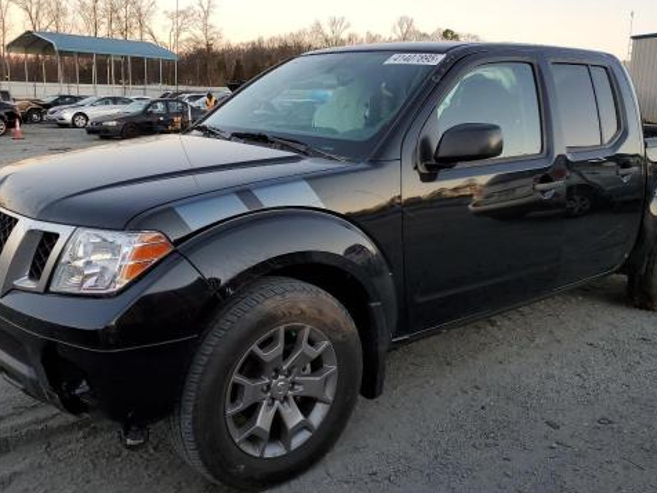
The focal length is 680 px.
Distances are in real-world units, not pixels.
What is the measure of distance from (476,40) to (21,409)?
2983mm

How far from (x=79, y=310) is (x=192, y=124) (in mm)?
2013

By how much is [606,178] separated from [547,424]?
5.17ft

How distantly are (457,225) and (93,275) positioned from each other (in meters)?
1.67

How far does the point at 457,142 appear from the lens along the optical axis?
2954mm

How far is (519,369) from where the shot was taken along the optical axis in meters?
3.93

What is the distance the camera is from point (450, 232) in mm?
3185

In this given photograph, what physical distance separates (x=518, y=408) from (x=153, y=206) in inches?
84.9

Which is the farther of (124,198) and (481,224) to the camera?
(481,224)

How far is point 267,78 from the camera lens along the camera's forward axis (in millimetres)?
4160

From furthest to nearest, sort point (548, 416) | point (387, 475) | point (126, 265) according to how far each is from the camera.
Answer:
point (548, 416) > point (387, 475) > point (126, 265)

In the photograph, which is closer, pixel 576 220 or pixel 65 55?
pixel 576 220

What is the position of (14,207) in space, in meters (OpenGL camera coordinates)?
(-1.21, 0.15, -2.65)

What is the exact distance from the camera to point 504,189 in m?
3.38

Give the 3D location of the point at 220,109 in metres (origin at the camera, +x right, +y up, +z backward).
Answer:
(-0.65, 0.82, -4.09)

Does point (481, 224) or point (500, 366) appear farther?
point (500, 366)

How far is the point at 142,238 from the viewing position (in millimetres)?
2335

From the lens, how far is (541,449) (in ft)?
10.1

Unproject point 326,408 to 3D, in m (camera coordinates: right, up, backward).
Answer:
(-0.01, -0.68, -2.85)

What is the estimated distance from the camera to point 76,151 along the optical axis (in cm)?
339

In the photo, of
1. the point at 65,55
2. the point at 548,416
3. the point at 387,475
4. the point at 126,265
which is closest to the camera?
the point at 126,265

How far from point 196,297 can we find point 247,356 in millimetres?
361

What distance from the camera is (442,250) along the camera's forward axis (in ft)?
10.4
